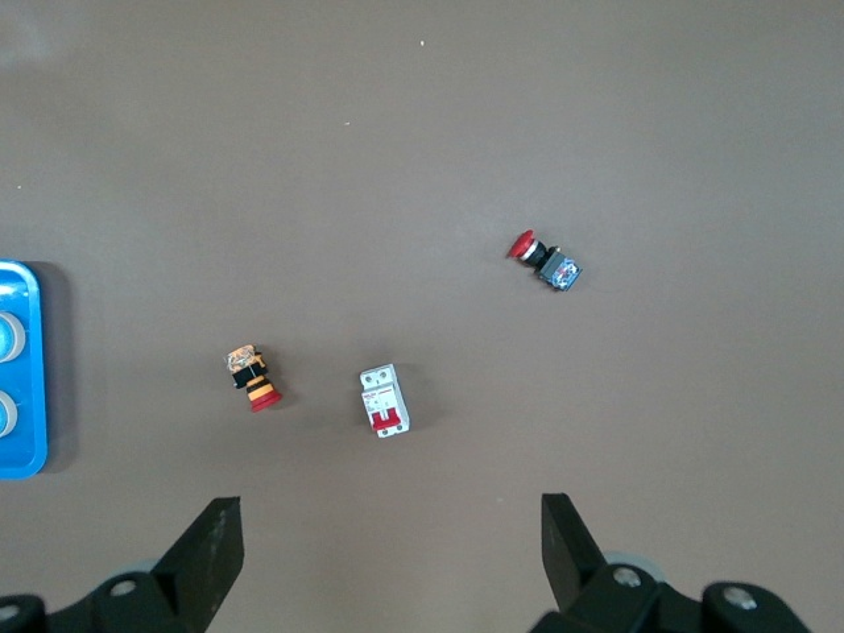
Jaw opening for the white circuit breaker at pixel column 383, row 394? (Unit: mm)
42
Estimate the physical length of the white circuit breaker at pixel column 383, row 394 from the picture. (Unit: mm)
76
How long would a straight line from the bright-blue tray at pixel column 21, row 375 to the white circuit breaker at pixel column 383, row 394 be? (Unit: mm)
458
